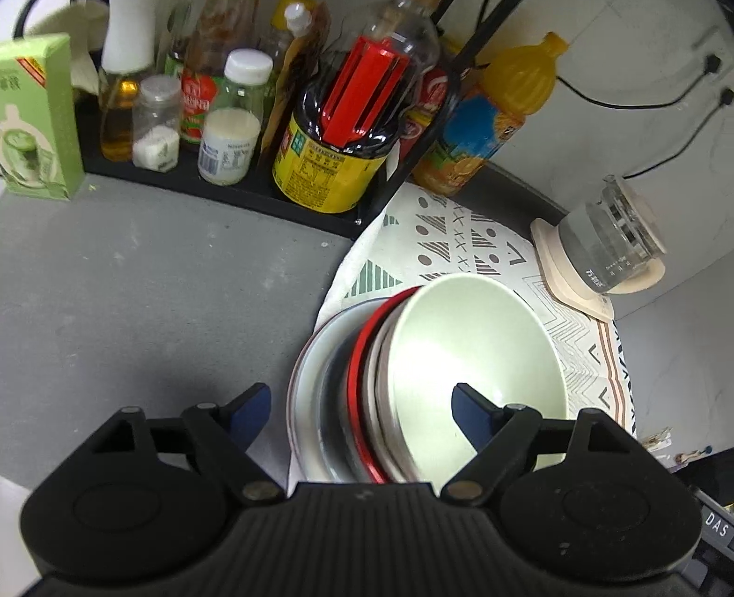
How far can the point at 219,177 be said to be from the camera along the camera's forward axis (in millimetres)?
300

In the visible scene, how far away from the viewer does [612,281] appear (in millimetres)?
447

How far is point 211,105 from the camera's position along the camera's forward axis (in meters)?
0.250

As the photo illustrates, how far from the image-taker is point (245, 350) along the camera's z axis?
10.72 inches

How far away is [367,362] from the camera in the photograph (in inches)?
7.39

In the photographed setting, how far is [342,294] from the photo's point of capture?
12.02 inches

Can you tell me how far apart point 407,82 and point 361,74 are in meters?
0.048

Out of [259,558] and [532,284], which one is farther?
[532,284]

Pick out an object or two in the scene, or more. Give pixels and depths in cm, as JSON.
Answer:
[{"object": "black condiment rack", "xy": [225, 190], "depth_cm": 30.2}, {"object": "pale green bowl", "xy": [473, 367], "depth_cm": 25.0}, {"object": "grey worktop", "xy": [131, 297], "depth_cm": 24.5}]

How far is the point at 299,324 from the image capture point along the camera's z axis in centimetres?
30.2

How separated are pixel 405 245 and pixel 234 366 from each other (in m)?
0.228

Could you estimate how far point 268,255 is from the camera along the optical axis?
12.47 inches

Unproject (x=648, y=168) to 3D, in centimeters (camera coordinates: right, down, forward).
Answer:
(51.3, -24.0, 44.9)

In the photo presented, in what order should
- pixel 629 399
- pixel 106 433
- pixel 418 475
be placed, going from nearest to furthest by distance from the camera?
pixel 106 433 < pixel 418 475 < pixel 629 399

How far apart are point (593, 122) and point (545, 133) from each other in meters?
0.086

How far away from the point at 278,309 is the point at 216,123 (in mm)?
178

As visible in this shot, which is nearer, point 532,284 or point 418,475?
point 418,475

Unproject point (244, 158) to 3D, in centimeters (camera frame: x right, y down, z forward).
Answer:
(-11.4, -13.1, 29.4)
